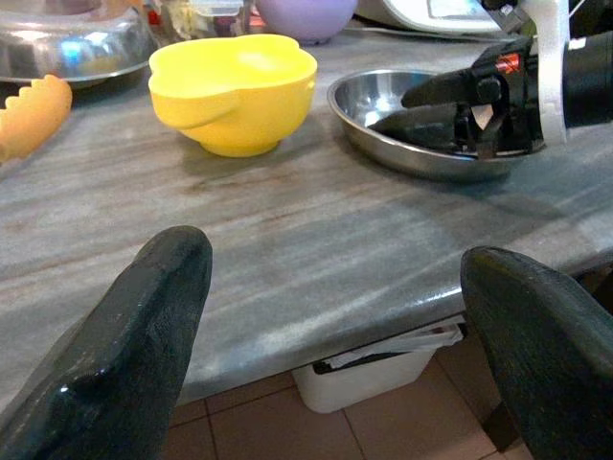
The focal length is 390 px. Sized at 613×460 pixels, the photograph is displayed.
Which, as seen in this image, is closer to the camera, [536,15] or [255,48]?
[536,15]

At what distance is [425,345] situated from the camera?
729 millimetres

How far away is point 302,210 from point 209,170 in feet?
0.229

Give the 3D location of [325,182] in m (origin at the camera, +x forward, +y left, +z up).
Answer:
(0.238, -0.009, 0.028)

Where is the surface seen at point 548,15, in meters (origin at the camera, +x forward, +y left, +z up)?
(0.190, -0.118, 0.105)

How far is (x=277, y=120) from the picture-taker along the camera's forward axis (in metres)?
0.242

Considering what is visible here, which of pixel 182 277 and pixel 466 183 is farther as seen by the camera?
pixel 466 183

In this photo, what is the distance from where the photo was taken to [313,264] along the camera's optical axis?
18.5 centimetres

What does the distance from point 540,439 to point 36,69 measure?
1.165ft

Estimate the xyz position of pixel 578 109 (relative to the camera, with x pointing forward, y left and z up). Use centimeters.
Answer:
(19.3, -13.5, 6.0)

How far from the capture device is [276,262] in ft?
0.603

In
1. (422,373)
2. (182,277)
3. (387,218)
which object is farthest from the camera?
(422,373)

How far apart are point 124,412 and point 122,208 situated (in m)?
0.169

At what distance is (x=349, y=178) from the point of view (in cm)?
24.3

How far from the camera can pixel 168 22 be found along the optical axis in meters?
0.440

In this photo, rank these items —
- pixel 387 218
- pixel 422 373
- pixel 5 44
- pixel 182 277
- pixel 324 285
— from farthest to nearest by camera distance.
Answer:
pixel 422 373 > pixel 5 44 > pixel 387 218 > pixel 324 285 > pixel 182 277

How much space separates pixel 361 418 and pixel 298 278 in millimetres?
790

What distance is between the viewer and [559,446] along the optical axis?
0.215ft

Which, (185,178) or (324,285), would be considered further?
(185,178)

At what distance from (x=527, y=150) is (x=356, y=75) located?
0.144 m

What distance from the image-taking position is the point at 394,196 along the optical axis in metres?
0.230

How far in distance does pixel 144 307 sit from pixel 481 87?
0.218 m

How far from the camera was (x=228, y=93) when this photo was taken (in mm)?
212
